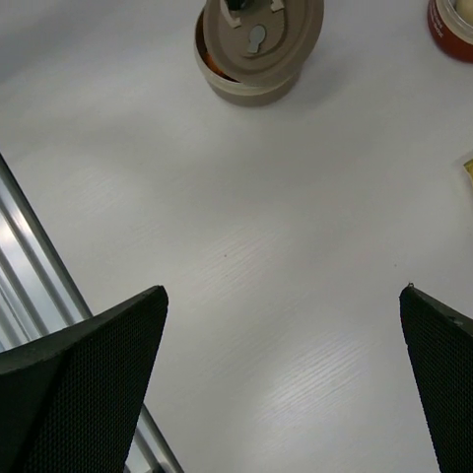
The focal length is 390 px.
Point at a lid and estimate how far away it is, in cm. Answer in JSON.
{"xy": [261, 41], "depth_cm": 34.5}
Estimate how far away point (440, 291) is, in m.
0.412
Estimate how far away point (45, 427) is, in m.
0.075
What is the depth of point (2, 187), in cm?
43.2
